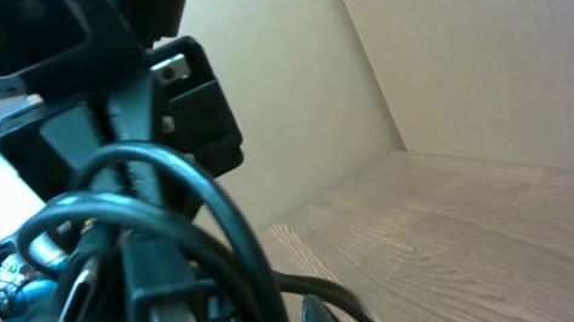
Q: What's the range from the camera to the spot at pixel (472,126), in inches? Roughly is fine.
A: 29 in
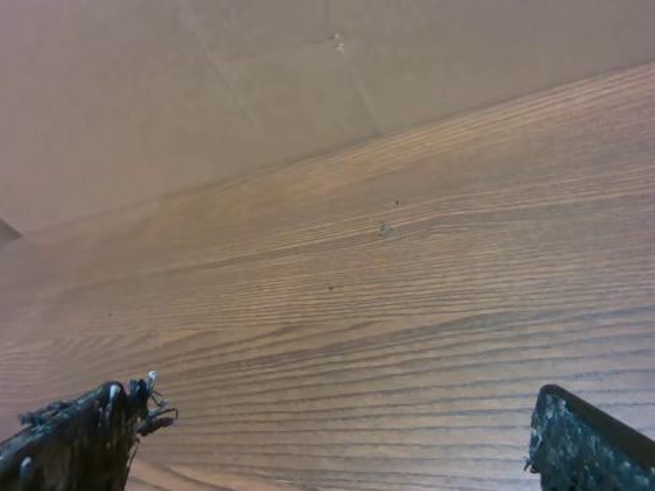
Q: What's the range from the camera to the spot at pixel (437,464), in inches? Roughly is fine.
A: 10 in
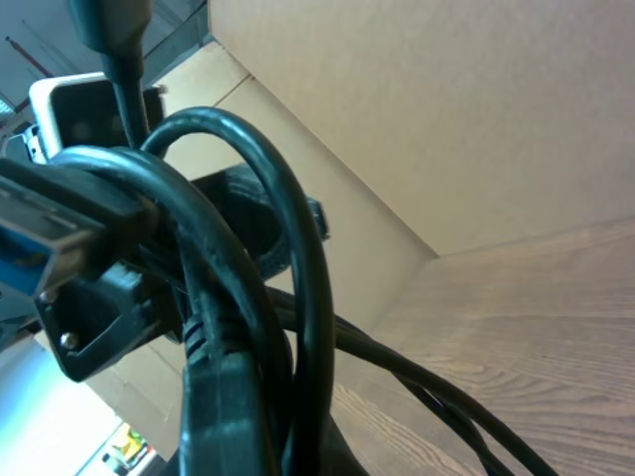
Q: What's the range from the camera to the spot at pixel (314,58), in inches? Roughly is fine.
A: 31 in
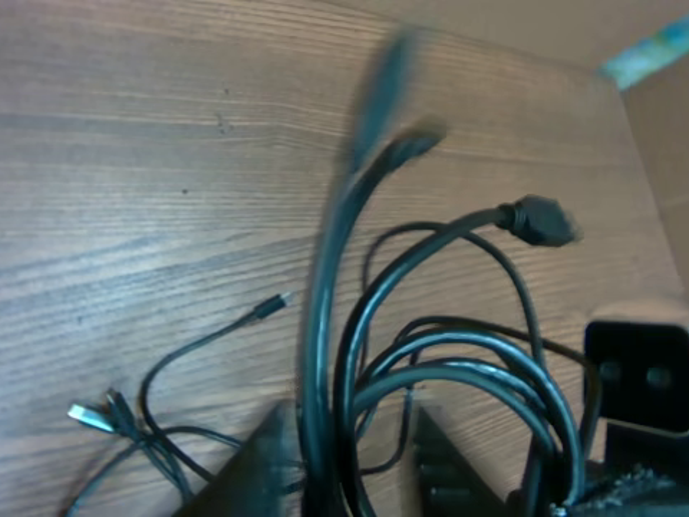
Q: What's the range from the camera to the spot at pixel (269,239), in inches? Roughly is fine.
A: 16 in
